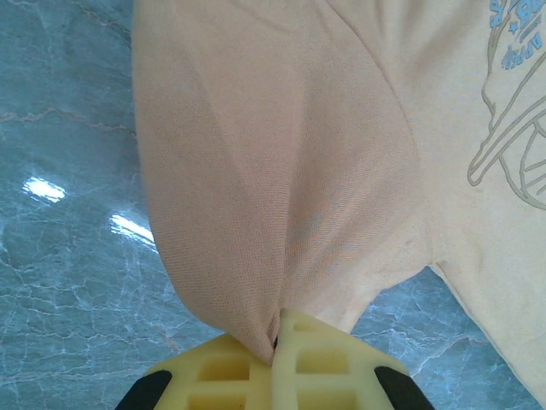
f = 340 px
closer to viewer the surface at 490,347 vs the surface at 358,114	the surface at 358,114
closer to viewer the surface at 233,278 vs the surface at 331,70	the surface at 233,278
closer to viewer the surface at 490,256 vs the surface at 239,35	the surface at 239,35
